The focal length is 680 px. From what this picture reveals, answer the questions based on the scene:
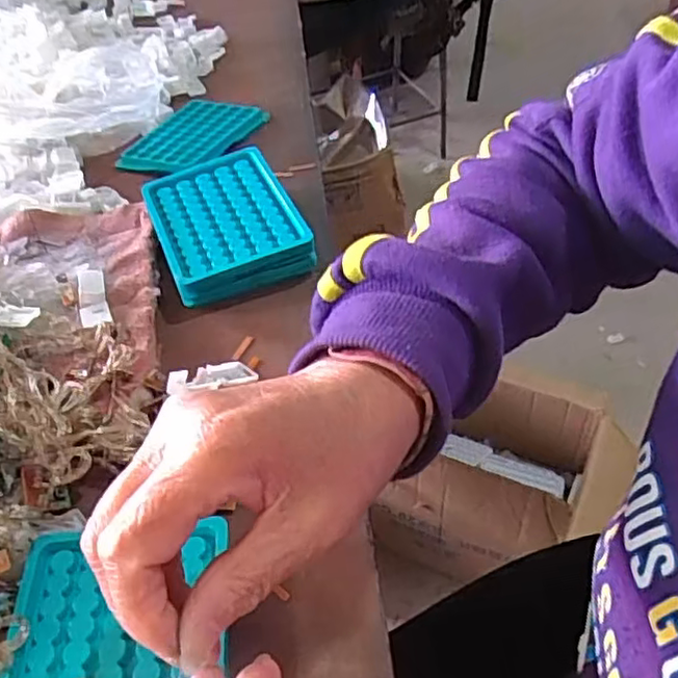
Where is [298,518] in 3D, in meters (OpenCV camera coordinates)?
(-0.013, 0.055, 0.204)

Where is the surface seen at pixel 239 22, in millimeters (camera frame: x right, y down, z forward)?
(-128, -394, 883)

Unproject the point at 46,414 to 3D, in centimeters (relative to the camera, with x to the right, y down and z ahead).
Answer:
(-15.0, 3.9, 33.5)

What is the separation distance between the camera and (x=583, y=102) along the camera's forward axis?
332 mm

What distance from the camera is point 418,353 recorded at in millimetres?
245

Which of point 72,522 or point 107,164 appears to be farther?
point 107,164

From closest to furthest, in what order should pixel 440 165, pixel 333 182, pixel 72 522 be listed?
pixel 72 522, pixel 333 182, pixel 440 165

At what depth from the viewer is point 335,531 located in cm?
20.8

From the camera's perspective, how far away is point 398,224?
155.2 cm

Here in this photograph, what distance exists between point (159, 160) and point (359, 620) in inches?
18.09

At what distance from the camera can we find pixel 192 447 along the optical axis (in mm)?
190

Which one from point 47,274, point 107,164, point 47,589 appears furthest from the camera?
point 107,164

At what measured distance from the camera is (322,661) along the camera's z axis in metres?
0.276

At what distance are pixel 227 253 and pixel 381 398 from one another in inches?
10.23

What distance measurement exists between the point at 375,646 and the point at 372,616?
14mm

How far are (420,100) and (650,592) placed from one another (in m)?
2.321

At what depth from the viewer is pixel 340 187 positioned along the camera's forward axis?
1441 millimetres

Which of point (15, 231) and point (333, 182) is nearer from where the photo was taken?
point (15, 231)

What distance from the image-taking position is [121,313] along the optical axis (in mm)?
449

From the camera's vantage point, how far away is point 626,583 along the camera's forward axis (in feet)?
0.873

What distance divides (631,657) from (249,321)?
288 mm

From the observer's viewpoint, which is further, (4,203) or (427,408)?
(4,203)
